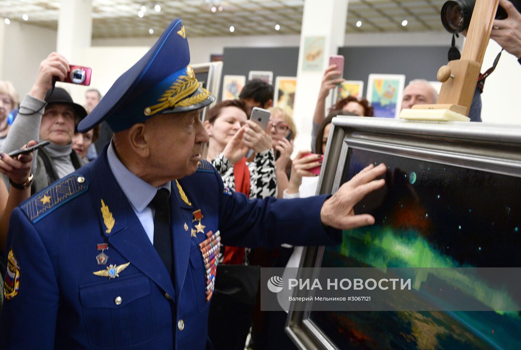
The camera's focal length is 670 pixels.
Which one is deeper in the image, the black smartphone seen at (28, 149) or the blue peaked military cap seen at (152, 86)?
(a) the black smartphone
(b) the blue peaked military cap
(a)
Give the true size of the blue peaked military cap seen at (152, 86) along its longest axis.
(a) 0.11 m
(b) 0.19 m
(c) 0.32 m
(c)
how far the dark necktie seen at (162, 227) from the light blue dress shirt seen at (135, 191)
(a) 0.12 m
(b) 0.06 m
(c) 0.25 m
(a)
